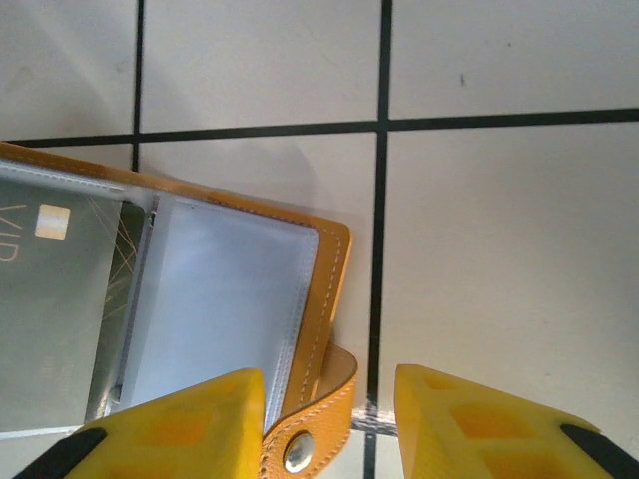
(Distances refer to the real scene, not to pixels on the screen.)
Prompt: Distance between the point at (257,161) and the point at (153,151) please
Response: Measured in 3D, the distance from the point at (257,161) to the point at (153,151) is 0.046m.

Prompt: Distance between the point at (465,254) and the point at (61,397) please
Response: Measured in 3D, the distance from the point at (465,254) to the point at (61,397) is 0.150m.

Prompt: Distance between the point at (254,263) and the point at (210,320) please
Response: Measured in 3D, the distance from the point at (254,263) to the point at (210,320) is 0.027m.

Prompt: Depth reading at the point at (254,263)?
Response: The depth of the point at (254,263) is 0.140m.

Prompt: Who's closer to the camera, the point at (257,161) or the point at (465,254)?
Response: From the camera's viewpoint, the closer of the point at (257,161) and the point at (465,254) is the point at (465,254).

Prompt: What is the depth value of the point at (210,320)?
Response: Looking through the camera, the point at (210,320) is about 0.143m away.

